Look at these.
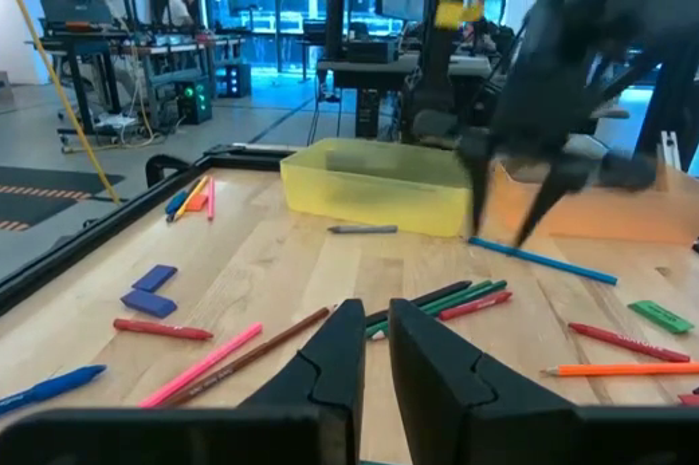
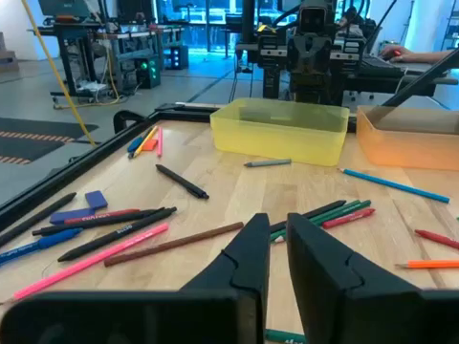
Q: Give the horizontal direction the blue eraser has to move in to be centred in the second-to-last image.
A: right
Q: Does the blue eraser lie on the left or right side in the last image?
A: left
